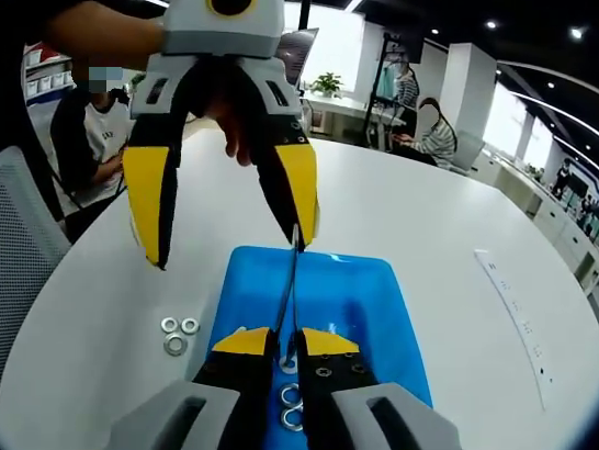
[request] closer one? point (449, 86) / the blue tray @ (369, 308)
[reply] The blue tray @ (369, 308)
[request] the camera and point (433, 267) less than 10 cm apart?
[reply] No
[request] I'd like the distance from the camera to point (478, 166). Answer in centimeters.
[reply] 231.0 cm
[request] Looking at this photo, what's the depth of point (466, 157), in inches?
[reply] 67.1 in
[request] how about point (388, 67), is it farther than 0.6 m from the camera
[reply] Yes
